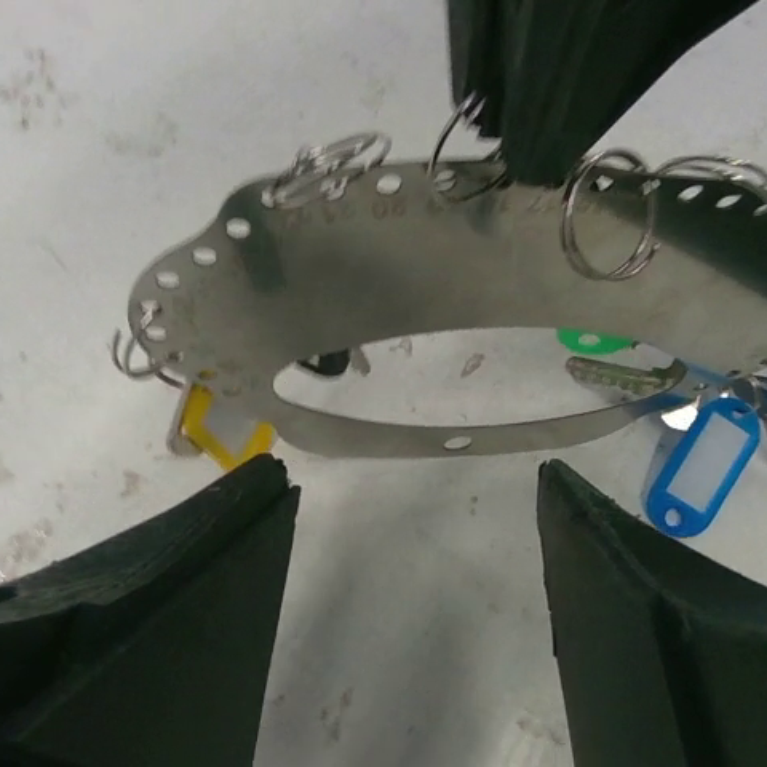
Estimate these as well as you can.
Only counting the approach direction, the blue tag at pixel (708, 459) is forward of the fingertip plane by 4.9 centimeters.
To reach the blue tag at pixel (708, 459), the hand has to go right.
